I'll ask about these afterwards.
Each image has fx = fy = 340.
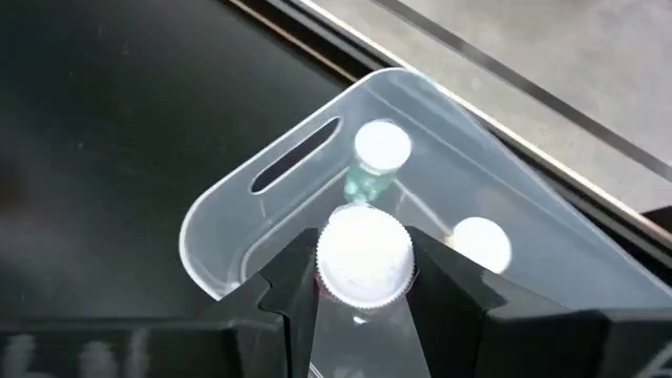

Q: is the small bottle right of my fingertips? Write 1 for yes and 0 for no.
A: 1
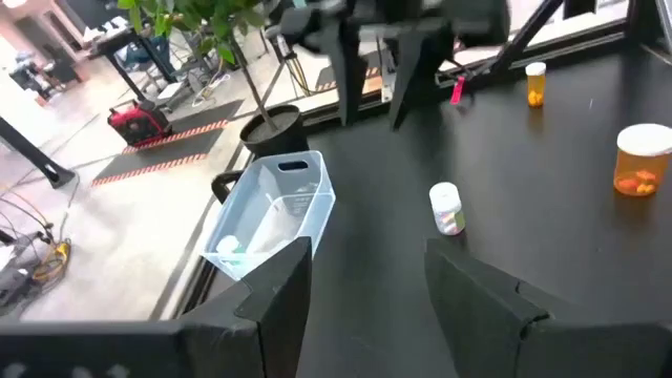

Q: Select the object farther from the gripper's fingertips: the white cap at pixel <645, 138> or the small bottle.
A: The white cap.
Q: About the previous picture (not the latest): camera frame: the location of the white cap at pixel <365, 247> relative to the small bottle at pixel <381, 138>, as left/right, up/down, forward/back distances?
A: Left: 0.016 m, down: 0.039 m, back: 0.082 m.
